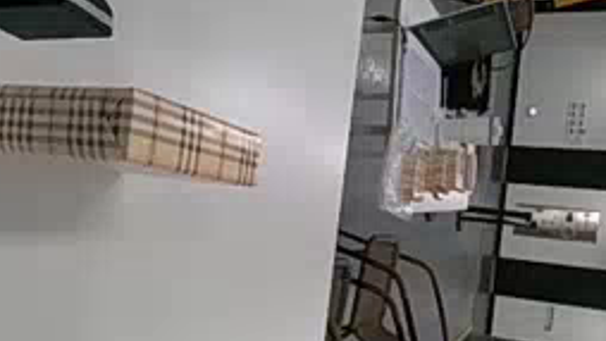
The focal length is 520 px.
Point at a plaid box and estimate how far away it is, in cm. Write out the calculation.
Location: (63, 122)
Edge pixels: (107, 162), (118, 89)
Span in pixels = √((118 − 107)² + (162 − 89)²) = 74 px
True span ≈ 3.1 cm
Depth = focal length × true span / span in pixels = 520 × 3.1 / 74 = 21.8 cm
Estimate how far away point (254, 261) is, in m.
0.518
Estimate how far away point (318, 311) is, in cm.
66.9
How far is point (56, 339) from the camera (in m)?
0.315
